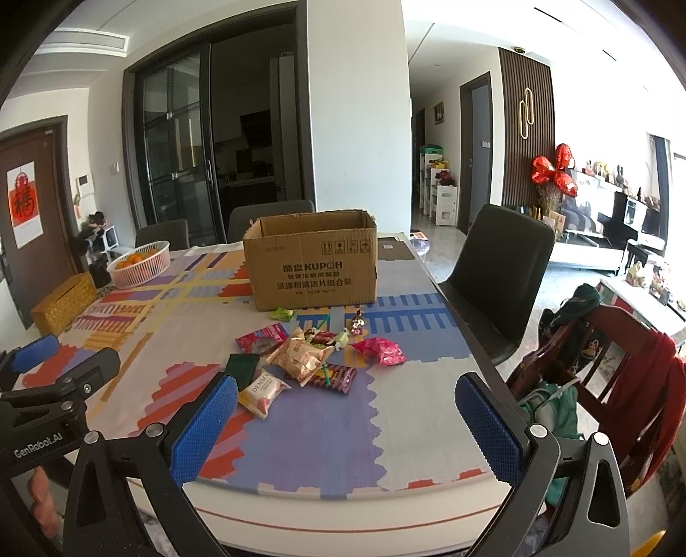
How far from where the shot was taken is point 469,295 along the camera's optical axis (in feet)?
2.901

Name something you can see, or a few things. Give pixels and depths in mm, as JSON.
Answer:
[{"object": "open cardboard box", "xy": [313, 274], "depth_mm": 459}]

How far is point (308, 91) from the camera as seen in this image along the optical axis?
1203mm

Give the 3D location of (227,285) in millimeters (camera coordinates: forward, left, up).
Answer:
(605, 294, 24)

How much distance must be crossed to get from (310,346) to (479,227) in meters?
0.798

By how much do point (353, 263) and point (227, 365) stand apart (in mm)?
266

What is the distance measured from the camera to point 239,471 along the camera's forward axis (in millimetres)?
218

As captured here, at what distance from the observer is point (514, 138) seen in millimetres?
1825

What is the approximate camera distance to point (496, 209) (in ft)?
2.558

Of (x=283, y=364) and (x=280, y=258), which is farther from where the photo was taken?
(x=280, y=258)

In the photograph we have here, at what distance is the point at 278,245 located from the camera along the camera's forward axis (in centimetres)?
42.5

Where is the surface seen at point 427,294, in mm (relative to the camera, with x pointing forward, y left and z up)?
(525, -165, 0)

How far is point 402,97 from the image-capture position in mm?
1218

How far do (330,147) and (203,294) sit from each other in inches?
48.18

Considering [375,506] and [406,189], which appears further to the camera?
[406,189]

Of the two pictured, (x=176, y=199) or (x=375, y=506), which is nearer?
(x=375, y=506)

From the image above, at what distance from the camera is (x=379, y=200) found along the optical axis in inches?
61.30

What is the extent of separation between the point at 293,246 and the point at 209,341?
0.225 m
